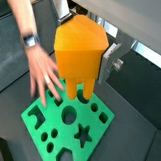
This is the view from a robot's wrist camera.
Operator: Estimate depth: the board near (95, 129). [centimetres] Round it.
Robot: 31 cm or so.
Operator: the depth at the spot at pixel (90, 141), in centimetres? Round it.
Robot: It's 32 cm away.
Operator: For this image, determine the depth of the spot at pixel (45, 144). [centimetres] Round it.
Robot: 29 cm from the camera.
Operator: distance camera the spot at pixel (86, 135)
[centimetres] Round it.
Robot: I'd estimate 34 cm.
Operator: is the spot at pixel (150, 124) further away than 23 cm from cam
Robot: yes
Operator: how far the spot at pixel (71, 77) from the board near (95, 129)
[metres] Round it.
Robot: The distance is about 0.22 m.
